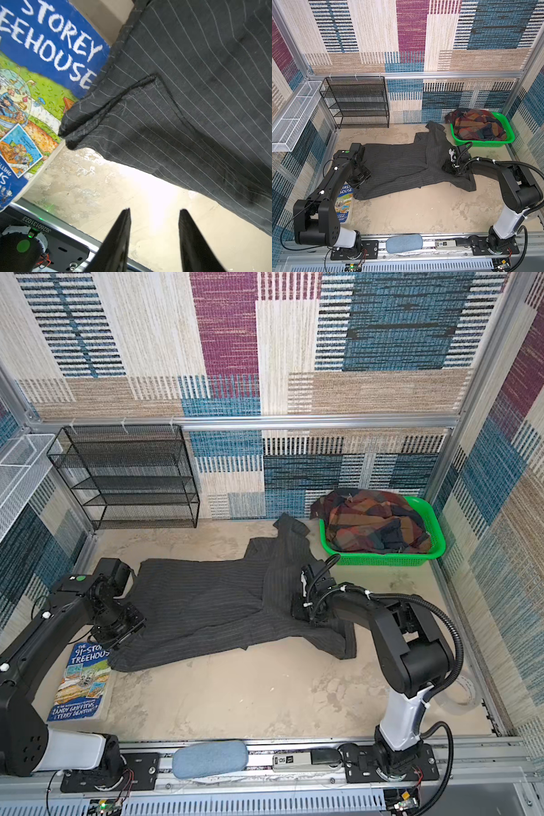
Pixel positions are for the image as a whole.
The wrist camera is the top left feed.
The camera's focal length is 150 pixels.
What's the planar correction from the current tool axis to the blue book at x=4, y=82, in inches? Round it. Answer in a sentence.
That's 5 inches left and 3 inches up.
what's the forward distance to the blue book at x=4, y=82 from the fingertips along the approach axis
(Unit: inches) Round it. Tell me briefly.
About 3 inches.
